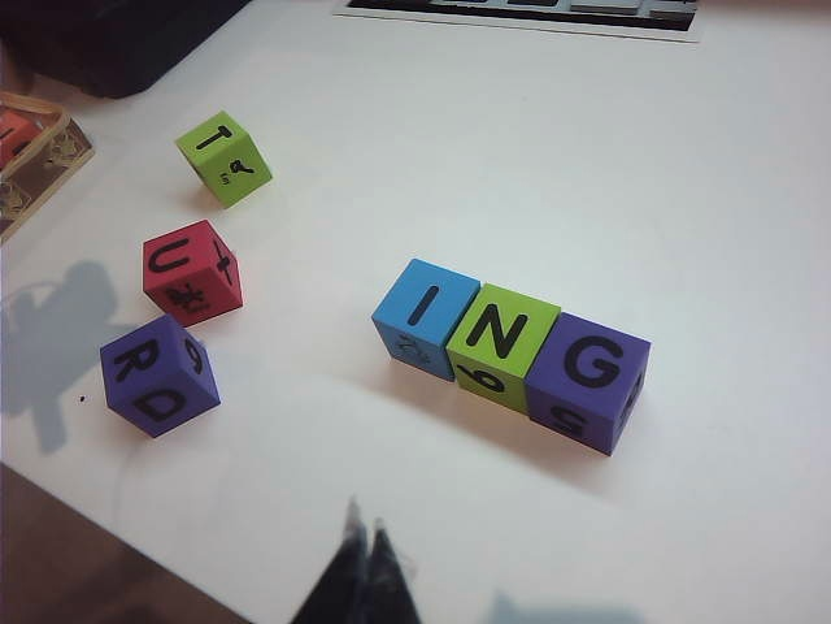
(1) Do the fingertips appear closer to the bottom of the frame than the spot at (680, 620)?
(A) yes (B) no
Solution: (B)
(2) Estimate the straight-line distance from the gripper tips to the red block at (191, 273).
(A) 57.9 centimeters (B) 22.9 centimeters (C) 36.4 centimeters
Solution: (C)
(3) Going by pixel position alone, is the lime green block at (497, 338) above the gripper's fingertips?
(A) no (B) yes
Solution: (B)
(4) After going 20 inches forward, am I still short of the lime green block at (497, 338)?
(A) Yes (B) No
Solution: (B)
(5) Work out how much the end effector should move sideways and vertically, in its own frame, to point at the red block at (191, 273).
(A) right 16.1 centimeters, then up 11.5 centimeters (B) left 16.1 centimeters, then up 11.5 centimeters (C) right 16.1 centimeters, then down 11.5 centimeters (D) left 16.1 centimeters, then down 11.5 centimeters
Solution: (D)
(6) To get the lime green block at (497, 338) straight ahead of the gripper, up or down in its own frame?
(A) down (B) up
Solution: (A)
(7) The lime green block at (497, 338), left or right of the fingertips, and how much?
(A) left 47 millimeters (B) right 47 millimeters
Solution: (B)
